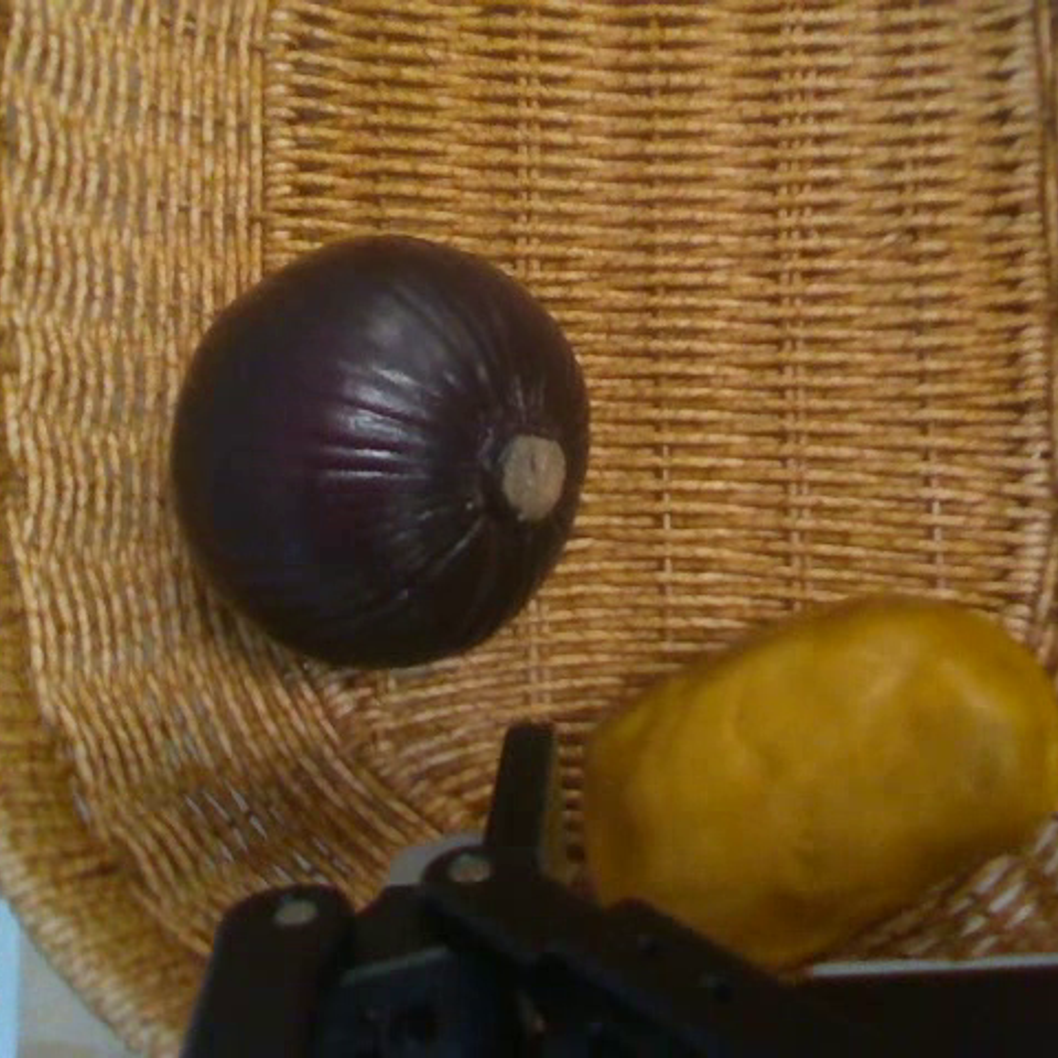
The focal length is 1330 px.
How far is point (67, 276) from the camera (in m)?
0.28
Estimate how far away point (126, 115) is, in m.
0.29
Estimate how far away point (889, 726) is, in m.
0.23
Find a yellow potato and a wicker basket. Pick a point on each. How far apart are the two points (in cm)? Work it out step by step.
Yellow potato: pixel (834, 761), depth ≈ 23.2 cm
Wicker basket: pixel (120, 730), depth ≈ 26.7 cm
Gap in the image plane ≈ 13.6 cm
Depth gap = 26.7 − 23.2 = 3.5 cm
Distance = √(gap in the image plane² + depth gap²) = √(13.6² + 3.5²) = 14.0 cm
